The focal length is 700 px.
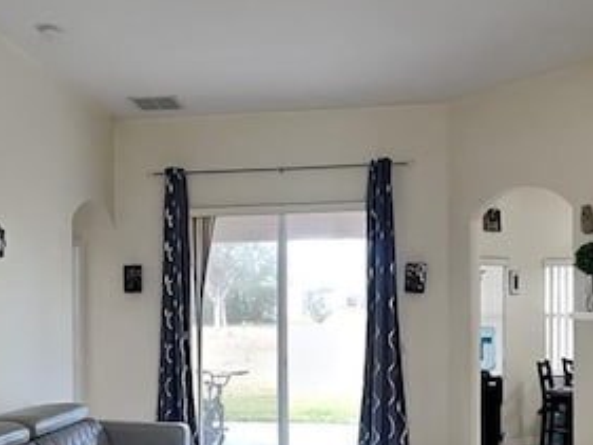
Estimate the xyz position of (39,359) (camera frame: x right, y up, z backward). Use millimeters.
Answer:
(-1746, -928, -4512)

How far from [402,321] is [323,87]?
1.97m

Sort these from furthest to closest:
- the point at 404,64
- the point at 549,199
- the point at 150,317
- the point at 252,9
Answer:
1. the point at 549,199
2. the point at 150,317
3. the point at 404,64
4. the point at 252,9

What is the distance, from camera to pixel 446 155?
5.93 m

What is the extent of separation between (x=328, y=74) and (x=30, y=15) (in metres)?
2.07

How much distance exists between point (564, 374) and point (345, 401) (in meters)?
2.61

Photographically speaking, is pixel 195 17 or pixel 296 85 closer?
pixel 195 17

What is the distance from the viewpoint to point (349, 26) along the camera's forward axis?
168 inches

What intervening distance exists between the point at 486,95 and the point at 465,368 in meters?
2.12

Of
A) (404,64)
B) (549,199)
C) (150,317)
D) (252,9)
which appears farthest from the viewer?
(549,199)

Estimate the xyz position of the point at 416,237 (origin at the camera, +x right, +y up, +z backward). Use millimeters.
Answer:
(962, -147, -5873)

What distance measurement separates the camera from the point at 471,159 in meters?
5.78

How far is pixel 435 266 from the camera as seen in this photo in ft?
19.2

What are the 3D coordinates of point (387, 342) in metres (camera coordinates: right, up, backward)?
(0.72, -0.98, -5.65)

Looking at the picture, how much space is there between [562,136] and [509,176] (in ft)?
1.48

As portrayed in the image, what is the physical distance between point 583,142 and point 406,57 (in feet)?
4.70

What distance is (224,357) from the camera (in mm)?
6033

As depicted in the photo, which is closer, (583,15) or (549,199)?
(583,15)

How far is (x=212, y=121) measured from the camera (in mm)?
6139

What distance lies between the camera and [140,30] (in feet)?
13.7

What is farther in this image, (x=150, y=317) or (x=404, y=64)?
(x=150, y=317)

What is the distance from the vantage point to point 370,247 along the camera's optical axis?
5771 millimetres

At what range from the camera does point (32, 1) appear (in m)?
3.75
